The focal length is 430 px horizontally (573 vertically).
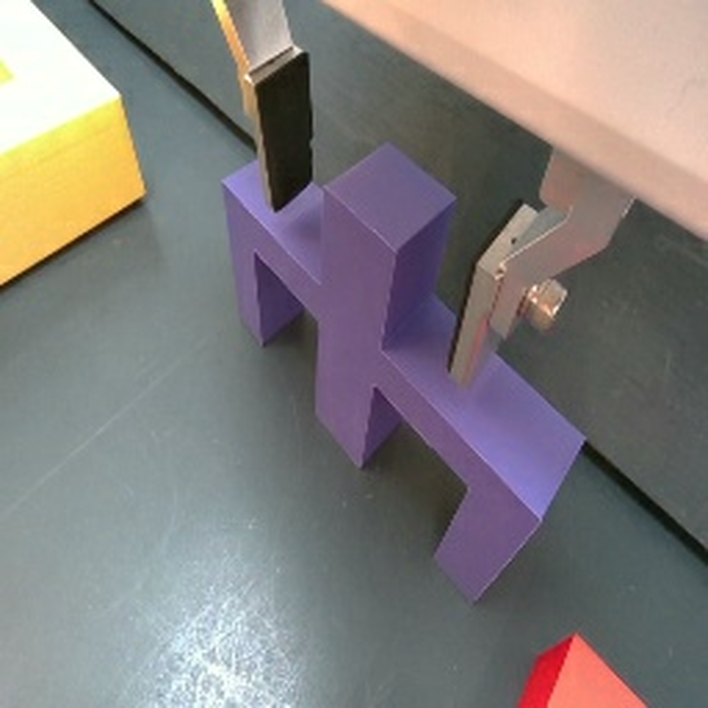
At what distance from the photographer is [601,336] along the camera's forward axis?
0.665 feet

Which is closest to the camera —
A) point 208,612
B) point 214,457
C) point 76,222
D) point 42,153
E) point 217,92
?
point 208,612

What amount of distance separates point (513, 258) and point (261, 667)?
141 millimetres

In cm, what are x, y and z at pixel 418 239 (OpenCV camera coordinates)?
(2.2, -2.6, 13.0)

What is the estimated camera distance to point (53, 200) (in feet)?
0.767

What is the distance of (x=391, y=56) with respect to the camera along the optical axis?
249 mm

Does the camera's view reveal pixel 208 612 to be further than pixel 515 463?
Yes

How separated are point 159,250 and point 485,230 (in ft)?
0.618

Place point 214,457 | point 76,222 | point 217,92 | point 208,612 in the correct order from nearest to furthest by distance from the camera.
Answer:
point 208,612, point 214,457, point 76,222, point 217,92

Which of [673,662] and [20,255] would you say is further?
[20,255]

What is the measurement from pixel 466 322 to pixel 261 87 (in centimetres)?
8.8

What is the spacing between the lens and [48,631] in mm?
162

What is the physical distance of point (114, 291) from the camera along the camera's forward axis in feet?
0.789

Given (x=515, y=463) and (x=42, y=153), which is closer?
(x=515, y=463)

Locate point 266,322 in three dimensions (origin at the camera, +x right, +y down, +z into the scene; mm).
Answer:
(-41, -12, 223)

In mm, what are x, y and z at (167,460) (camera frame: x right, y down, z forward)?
(-82, 37, 197)

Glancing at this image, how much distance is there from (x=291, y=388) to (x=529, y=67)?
0.171m

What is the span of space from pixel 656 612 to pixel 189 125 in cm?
35.3

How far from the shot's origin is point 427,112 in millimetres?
240

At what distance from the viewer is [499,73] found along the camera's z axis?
0.224 ft

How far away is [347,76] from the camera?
264 millimetres

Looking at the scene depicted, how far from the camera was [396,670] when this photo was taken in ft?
0.537

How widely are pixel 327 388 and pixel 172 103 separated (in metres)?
0.245
